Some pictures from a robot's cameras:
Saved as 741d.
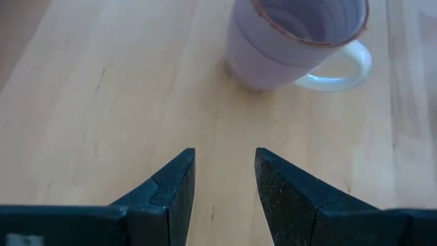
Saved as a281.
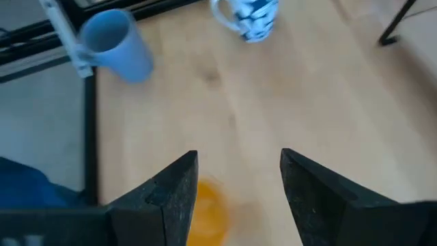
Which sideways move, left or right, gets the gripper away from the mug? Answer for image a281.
Right
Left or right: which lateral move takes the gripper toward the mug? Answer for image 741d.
Right
